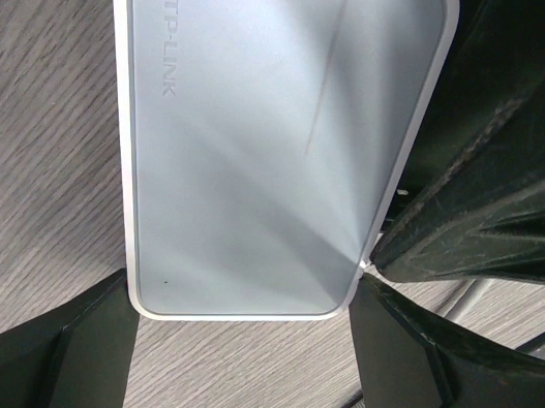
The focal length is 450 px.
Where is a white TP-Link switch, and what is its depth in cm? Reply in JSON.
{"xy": [267, 149], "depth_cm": 10.4}
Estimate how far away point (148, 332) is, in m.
0.18
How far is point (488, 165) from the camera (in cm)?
8.0
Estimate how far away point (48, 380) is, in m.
0.08
